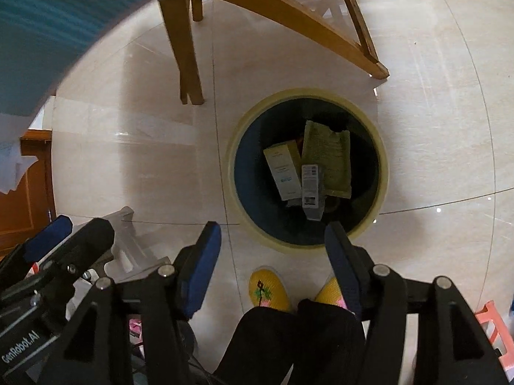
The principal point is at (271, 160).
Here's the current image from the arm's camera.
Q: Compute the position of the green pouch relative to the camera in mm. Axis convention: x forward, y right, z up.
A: 426, 106, 19
